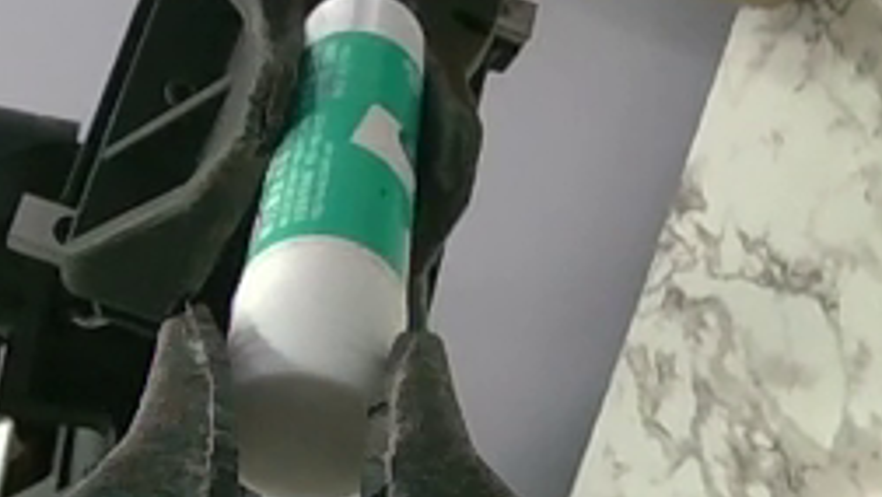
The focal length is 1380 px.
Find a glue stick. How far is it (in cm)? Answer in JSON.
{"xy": [316, 330], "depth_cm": 14.1}
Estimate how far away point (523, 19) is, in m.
0.29
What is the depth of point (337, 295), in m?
0.15
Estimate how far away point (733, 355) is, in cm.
65.0
